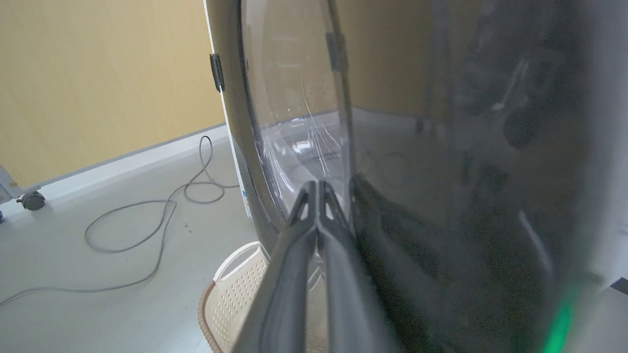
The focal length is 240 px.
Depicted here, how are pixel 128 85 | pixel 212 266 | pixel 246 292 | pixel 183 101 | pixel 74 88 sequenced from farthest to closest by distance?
pixel 183 101 → pixel 128 85 → pixel 74 88 → pixel 212 266 → pixel 246 292

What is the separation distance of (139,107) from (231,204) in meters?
0.521

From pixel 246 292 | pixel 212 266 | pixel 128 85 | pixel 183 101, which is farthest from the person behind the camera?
pixel 183 101

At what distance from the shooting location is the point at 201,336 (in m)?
0.505

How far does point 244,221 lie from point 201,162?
0.421m

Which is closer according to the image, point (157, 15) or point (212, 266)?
point (212, 266)

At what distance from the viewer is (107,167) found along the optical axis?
0.898 meters

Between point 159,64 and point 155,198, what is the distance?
0.494 meters

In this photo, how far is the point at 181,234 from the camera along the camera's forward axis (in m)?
0.721

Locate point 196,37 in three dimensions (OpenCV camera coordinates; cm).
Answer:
(-45.4, -53.1, 91.4)

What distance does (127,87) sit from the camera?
837mm

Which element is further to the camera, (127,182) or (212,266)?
(127,182)

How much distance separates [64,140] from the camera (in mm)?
770

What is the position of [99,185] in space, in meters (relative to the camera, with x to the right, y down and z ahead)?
(-0.821, 0.039, 0.897)

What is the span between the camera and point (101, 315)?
0.527 meters

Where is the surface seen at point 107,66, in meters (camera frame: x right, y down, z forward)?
(-0.689, -0.364, 0.775)

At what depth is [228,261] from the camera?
1.486 feet

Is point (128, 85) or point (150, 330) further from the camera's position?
point (128, 85)

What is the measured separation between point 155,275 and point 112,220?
0.981ft

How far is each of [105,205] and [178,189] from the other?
0.241m

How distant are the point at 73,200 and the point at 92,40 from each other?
0.551m

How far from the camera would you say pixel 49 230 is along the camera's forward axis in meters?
0.717

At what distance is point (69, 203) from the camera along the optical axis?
0.814m
